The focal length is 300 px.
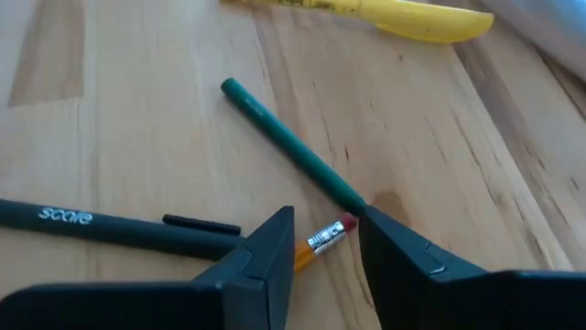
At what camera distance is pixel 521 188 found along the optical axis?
127mm

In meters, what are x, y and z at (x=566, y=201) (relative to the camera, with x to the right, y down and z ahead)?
(0.115, 0.015, 0.126)

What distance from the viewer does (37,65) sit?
137 millimetres

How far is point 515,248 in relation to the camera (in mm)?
117

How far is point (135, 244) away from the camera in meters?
0.105

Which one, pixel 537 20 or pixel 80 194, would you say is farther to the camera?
pixel 537 20

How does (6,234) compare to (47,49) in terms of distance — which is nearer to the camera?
(6,234)

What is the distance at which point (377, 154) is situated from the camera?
5.09 inches

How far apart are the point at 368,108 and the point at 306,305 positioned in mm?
88

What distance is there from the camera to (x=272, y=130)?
12.5cm

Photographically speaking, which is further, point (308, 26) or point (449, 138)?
point (308, 26)

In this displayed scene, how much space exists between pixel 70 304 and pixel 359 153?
110 millimetres

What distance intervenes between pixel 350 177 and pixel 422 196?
0.102ft

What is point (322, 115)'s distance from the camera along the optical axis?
13.5cm

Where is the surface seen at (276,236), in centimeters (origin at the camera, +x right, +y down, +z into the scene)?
(-0.6, 1.9, 7.8)

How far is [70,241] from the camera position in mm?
109

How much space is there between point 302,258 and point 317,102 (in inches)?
2.76

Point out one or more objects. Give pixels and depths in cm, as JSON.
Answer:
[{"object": "black pen", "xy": [119, 229], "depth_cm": 10.5}, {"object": "green pencil", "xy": [293, 156], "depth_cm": 12.3}]
